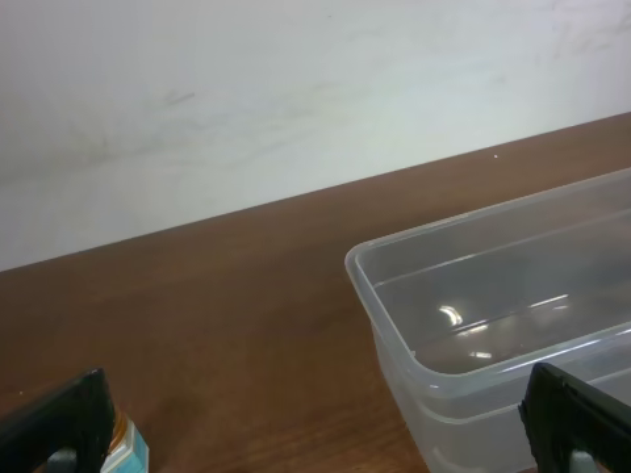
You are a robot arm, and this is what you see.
The axial distance from the jaws to the box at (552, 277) is 0.221 m.
To be in line with the box, the fingertips should slide 0.185 m right.
